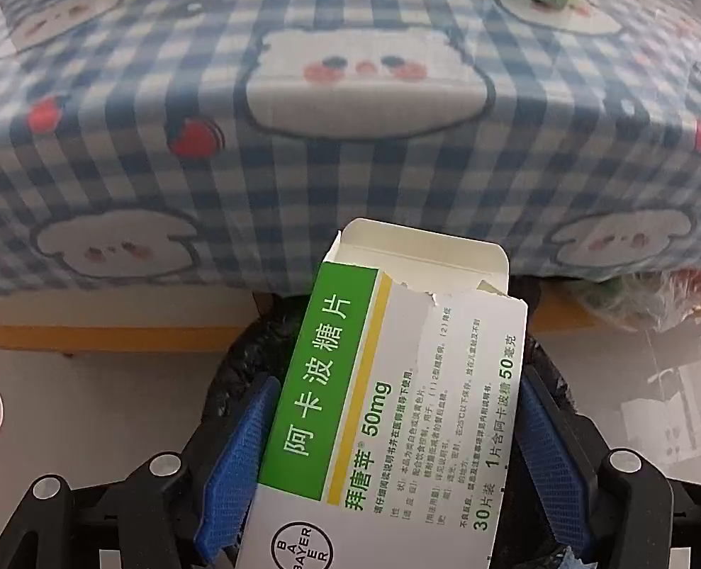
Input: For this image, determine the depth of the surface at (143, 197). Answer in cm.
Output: The distance from the camera to the surface at (143, 197) is 20.3 cm.
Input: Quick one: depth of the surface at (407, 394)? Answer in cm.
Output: From the viewpoint of this photo, the surface at (407, 394) is 10.5 cm away.
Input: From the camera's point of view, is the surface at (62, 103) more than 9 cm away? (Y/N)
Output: Y
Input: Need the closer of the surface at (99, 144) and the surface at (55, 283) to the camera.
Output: Of the surface at (99, 144) and the surface at (55, 283), the lower depth value goes to the surface at (99, 144).
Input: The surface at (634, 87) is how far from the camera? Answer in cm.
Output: From where the picture was taken, the surface at (634, 87) is about 18.1 cm away.
